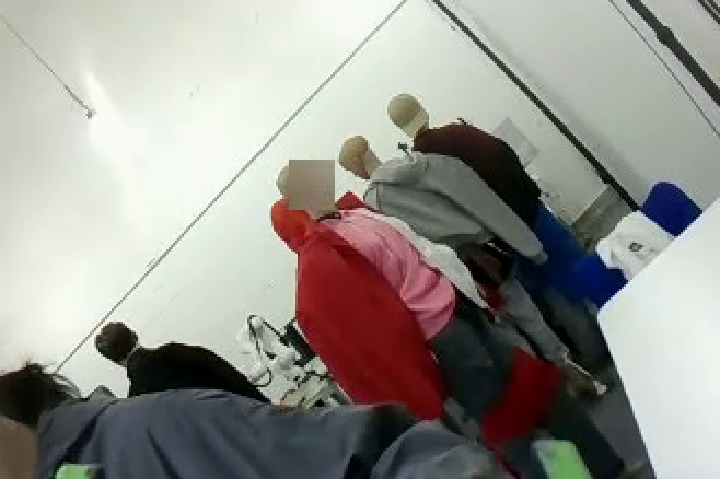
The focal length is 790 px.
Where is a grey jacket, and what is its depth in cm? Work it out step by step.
Pixel: (432, 191)
Endpoints: (380, 164), (543, 255)
Size in the image = sqrt((543 - 380)^2 + (255 - 164)^2) = 187 px
Real size: about 79.0 cm
Depth = focal length * real size / size in the image = 790 * 79.0 / 187 = 333.7 cm
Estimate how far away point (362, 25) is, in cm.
512.1
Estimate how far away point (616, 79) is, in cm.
327.1
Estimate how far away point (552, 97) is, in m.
3.352
